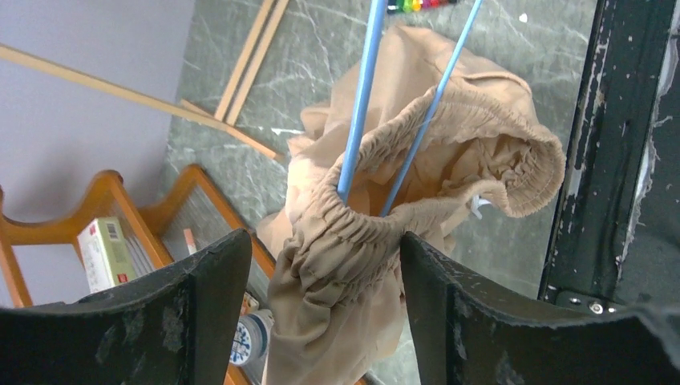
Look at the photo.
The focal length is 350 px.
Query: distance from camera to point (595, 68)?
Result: Point (595, 68) sits about 38.4 cm away.
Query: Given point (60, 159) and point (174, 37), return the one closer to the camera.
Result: Point (60, 159), I think.
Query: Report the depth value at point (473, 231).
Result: It's roughly 43.0 cm from the lens.
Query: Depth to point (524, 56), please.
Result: I'd say 41.9 cm.
